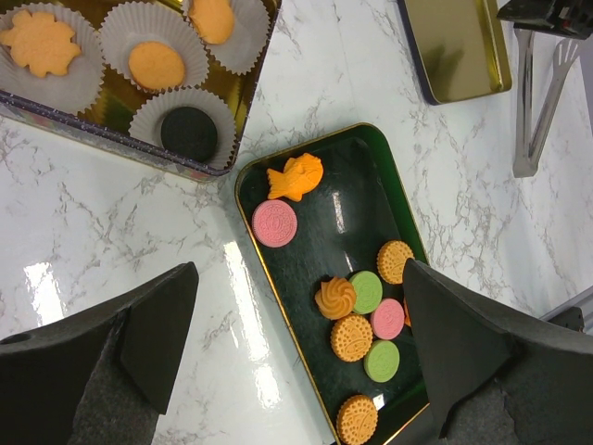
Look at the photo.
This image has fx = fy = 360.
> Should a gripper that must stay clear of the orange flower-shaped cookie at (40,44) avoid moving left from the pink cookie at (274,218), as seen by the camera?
Yes.
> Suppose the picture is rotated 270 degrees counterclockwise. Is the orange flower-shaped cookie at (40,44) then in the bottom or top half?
Top.
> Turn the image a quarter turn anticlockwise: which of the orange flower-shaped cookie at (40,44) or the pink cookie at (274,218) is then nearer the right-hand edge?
The pink cookie.
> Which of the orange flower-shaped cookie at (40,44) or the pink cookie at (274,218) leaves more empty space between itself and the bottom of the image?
The orange flower-shaped cookie.
